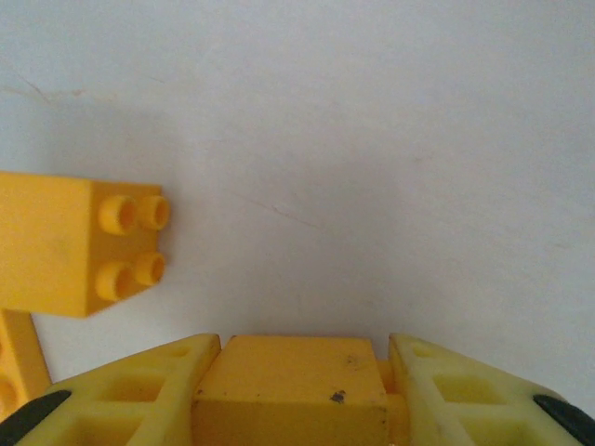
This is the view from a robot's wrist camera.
**How far does the yellow two-by-two block at (85,245) sit from the small yellow brick at (289,385) in cm?**
~5.3 centimetres

**What depth does the camera see the small yellow brick at (289,385) at in cm?**
~7.4 centimetres

**Is the distance from the camera to the spot at (66,169) greater than the distance to the yellow two-by-two block at (85,245)?**
yes

**Camera distance of the spot at (439,350) in cm?**
~8.2 centimetres

**If I'm looking through this camera, how far away is the spot at (120,203) in cm?**
~8.3 centimetres

**Distance of the spot at (441,57) from camera < 5 centimetres?**
no

